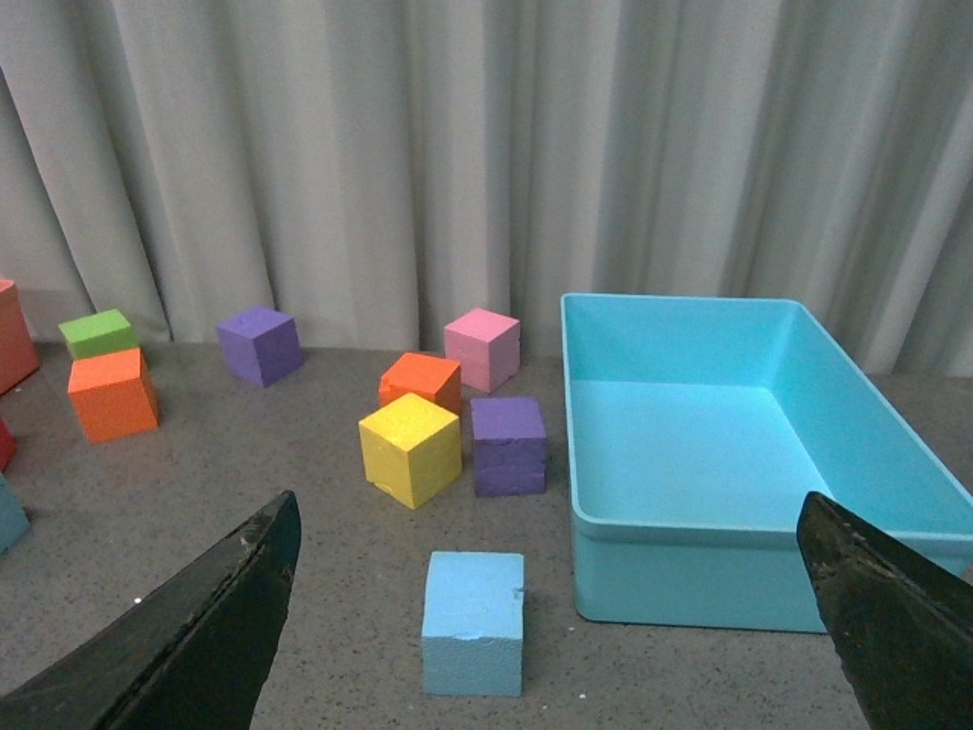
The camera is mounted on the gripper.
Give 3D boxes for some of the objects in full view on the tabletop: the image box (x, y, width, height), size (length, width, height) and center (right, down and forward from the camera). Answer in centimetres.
1. light blue cube: [421, 552, 104, 145]; [5.8, 5.6, 5.5]; [-0.7, 15.8, 36.3] cm

